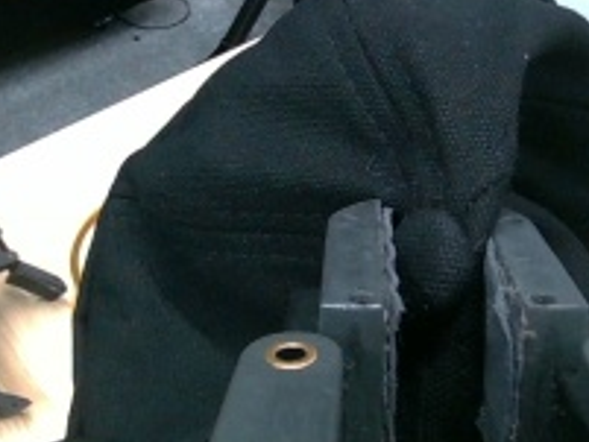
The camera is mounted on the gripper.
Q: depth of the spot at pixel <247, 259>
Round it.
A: About 13 cm.
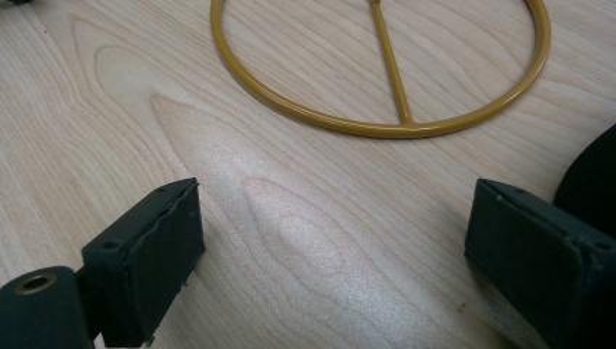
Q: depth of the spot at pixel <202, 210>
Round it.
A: About 10 cm.
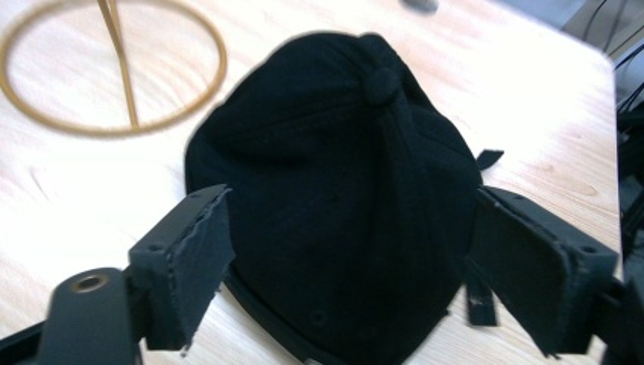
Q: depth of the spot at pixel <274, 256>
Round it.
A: About 17 cm.
